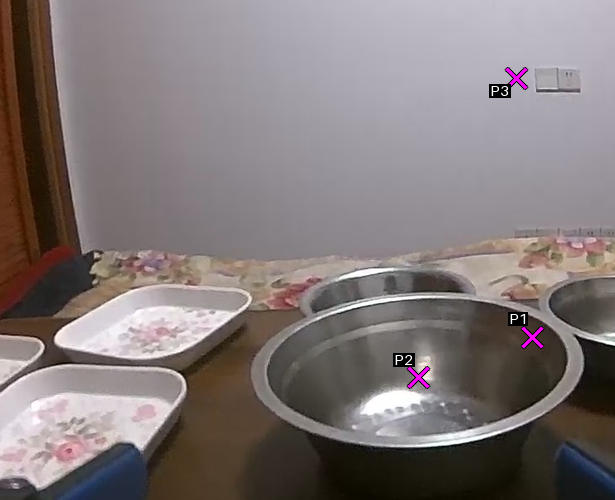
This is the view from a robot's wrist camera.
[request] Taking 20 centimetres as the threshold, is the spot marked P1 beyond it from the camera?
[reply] yes
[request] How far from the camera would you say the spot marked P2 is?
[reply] 39 centimetres
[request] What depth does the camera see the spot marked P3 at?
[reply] 214 centimetres
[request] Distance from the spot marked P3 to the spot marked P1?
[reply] 202 centimetres
